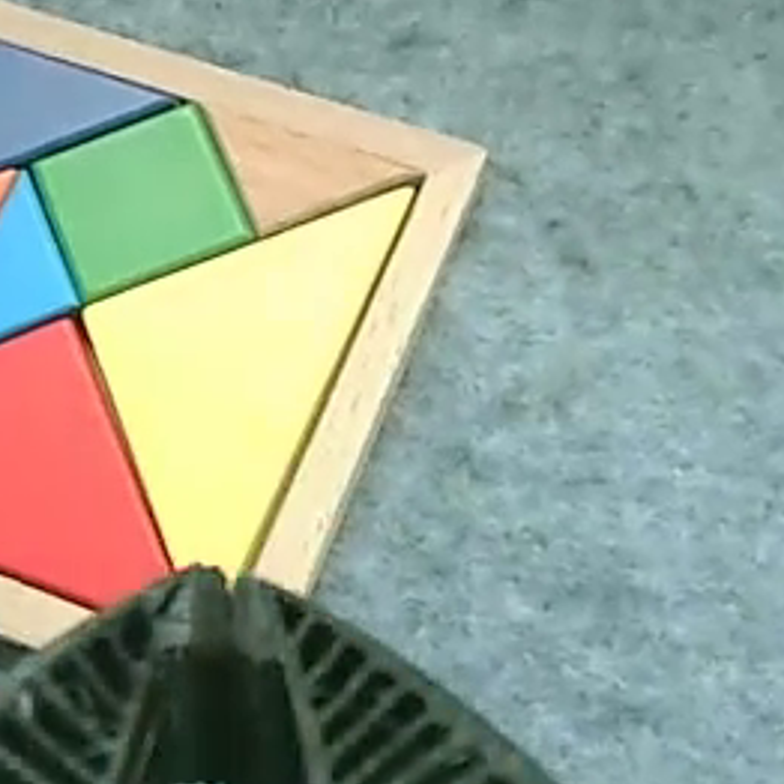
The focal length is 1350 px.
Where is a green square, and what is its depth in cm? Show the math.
Location: (136, 198)
Edges: (58, 234), (228, 167)
Apparent size = sqrt((228 - 58)^2 + (234 - 167)^2) = 183 px
Actual size ≈ 3.6 cm
Distance from the camera = focal length * actual size / apparent size = 1350 * 3.6 / 183 = 26.6 cm
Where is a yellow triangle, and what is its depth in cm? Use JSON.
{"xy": [240, 366], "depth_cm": 25.0}
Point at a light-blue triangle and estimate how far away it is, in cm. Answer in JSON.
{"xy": [19, 279], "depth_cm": 26.1}
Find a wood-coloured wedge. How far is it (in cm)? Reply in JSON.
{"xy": [315, 166], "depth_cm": 26.7}
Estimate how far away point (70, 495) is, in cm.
24.2
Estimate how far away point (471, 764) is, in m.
0.100
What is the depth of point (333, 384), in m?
0.250
